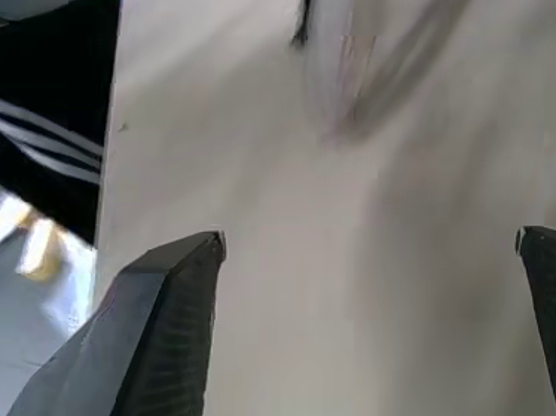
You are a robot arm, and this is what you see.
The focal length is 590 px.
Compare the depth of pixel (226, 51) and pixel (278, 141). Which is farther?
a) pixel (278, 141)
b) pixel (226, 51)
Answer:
b
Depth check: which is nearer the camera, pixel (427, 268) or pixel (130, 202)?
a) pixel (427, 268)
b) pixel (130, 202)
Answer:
a
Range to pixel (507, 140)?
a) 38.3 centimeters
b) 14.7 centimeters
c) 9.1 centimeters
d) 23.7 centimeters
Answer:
b
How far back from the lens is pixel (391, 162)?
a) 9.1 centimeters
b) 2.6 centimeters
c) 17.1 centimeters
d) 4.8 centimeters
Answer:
c
